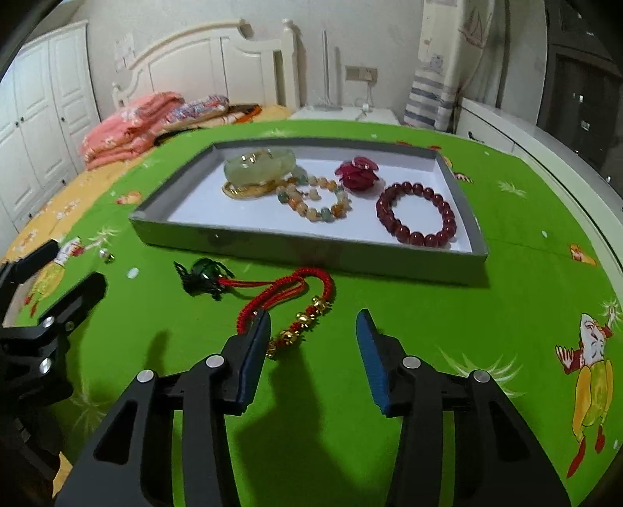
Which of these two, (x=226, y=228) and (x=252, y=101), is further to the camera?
(x=252, y=101)

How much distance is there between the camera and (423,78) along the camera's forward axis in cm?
74.1

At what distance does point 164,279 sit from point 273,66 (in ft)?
4.466

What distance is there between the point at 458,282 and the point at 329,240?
0.095 m

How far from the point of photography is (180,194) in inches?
9.23

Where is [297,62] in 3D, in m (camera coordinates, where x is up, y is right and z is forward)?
(1.065, -0.088, 0.997)

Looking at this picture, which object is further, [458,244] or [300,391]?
[458,244]

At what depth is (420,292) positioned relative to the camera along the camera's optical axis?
0.146 metres

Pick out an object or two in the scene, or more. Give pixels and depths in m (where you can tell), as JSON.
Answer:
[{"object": "dark red bead bracelet", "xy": [417, 212]}, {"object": "pastel bead bracelet", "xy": [315, 199]}, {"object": "pearl earring", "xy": [106, 255], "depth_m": 0.178}, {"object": "grey tray", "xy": [296, 249], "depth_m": 0.152}, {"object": "green pendant", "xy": [203, 275], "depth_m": 0.156}, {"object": "jade bangle", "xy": [259, 165]}]

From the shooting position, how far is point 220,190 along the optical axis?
9.48 inches

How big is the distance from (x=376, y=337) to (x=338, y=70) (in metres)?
1.395

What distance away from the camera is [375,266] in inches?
5.89

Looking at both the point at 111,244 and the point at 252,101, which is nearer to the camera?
the point at 111,244

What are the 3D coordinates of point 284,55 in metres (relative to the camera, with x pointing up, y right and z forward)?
(1.079, -0.152, 0.939)

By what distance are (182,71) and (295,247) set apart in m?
1.690

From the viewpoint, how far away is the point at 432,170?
24.7 centimetres

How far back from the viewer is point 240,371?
7.3 centimetres

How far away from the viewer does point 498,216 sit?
198 millimetres
